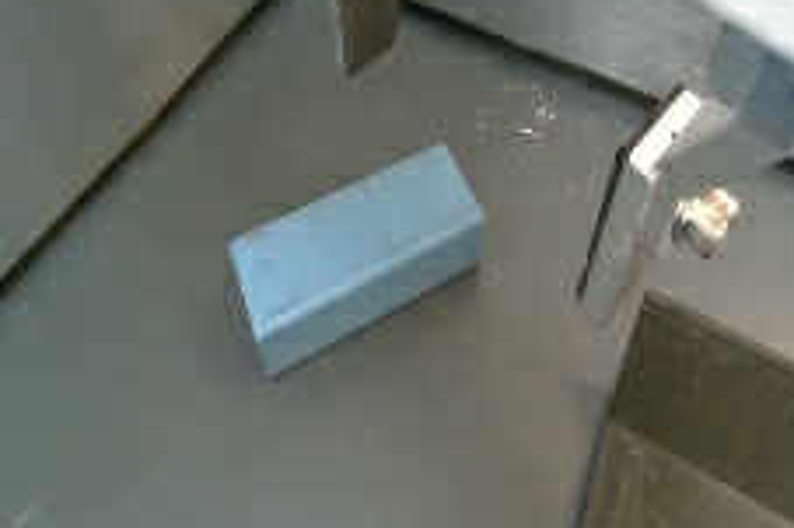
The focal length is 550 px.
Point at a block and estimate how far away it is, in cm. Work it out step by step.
Pixel: (316, 274)
Opposite edges: (251, 308), (473, 197)
Apparent size = sqrt((473 - 251)**2 + (308 - 197)**2) = 248 px
Physical size ~ 9.7 cm
Depth = focal length * physical size / apparent size = 550 * 9.7 / 248 = 21.5 cm
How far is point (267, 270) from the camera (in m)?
0.218
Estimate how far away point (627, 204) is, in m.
0.114
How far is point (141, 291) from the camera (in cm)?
24.2
